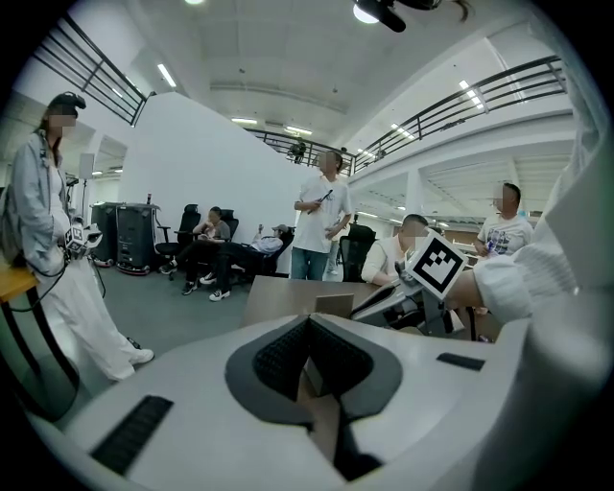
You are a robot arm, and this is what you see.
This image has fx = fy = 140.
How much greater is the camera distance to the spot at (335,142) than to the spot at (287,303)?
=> 507.2 cm.
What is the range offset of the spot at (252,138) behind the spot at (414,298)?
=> 199.3 cm.
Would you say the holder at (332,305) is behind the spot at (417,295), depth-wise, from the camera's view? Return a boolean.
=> True
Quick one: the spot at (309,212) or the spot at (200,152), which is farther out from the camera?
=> The spot at (200,152).
